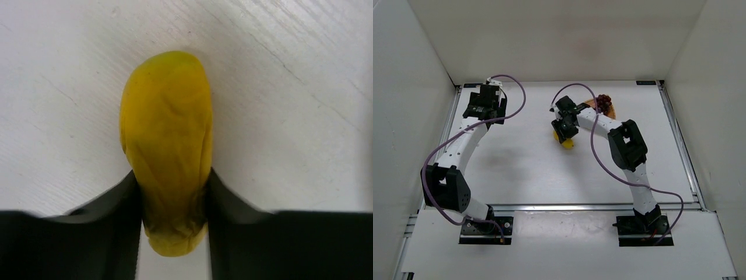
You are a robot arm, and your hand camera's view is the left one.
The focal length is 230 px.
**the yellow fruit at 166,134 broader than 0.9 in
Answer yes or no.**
yes

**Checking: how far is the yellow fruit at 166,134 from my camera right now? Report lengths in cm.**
9.9

